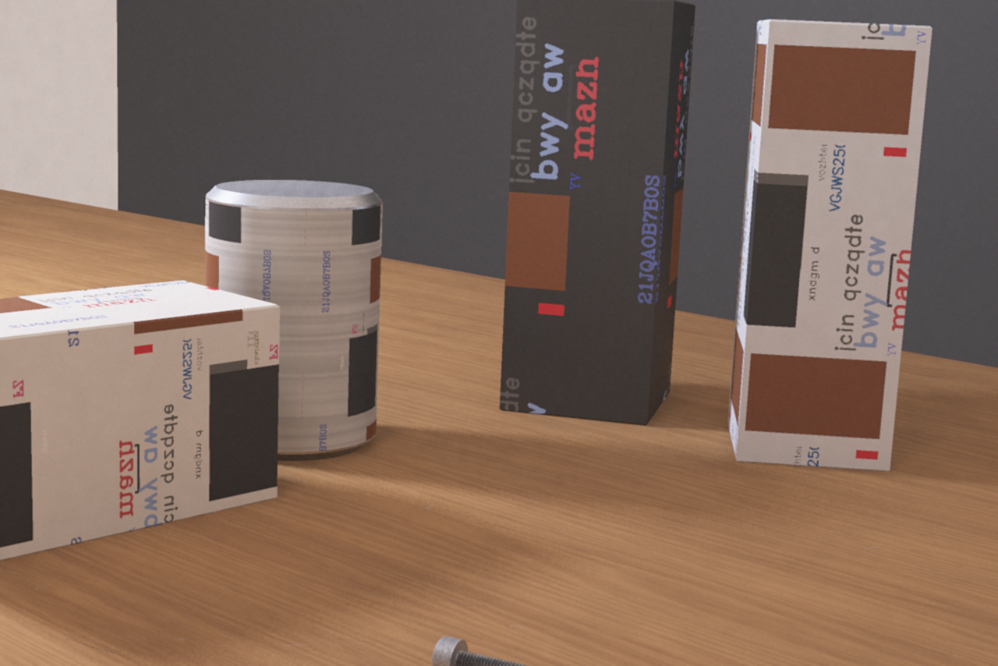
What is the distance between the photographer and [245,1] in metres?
1.638

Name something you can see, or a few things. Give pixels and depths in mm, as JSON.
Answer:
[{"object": "can", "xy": [316, 295], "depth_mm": 621}]

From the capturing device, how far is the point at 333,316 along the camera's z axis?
2.054ft

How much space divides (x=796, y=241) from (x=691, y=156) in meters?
0.664

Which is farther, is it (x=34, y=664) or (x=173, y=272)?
(x=173, y=272)

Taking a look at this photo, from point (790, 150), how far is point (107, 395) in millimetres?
295

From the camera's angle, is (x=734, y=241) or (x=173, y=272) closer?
(x=173, y=272)

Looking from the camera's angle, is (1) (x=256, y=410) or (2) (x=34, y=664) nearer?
(2) (x=34, y=664)

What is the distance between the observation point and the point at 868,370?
2.134ft

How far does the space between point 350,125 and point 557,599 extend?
1117mm

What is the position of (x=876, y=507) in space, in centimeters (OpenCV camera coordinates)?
(15.0, 6.9, 60.8)

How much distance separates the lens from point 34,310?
21.22 inches

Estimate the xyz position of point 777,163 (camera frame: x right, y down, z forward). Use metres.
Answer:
(0.116, -0.071, 0.637)

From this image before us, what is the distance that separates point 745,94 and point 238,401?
2.574 ft

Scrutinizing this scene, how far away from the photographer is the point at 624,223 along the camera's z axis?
703mm

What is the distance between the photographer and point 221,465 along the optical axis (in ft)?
1.850

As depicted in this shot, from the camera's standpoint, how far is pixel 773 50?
24.75 inches

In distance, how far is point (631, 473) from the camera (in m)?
0.639
